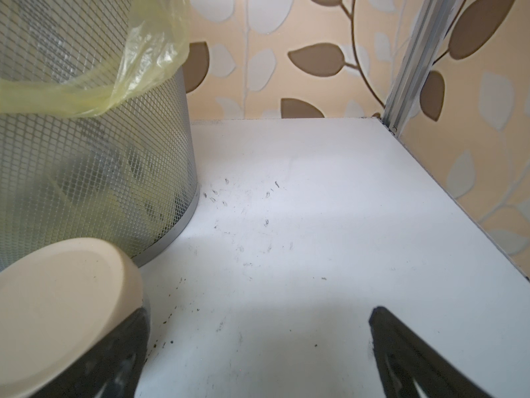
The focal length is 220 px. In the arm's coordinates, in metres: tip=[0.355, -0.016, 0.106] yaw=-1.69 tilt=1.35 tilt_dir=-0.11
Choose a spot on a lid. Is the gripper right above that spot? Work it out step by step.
Lid: pixel (37, 310)
Going straight down, the gripper lands at: (259, 385)
Gap right in the image ≈ -0.116 m
Gap up in the image ≈ 0.011 m
Image right, in the arm's axes = (cos(yaw), sin(yaw)) = (cos(-1.69), sin(-1.69)) = (-0.119, -0.993)
Image up, in the arm's axes = (-sin(yaw), cos(yaw)) = (0.993, -0.119)
Move = gap right × image right + gap up × image up = -0.116 × (-0.119, -0.993) + 0.011 × (0.993, -0.119) = (0.025, 0.114) m
New position = tip + move = (0.355, -0.016) + (0.025, 0.114) = (0.380, 0.098) m
Distance to move = √(0.025² + 0.114²) = 0.117 m
Lined up (within 0.02 m)? 0.117 ≥ 0.02, so no
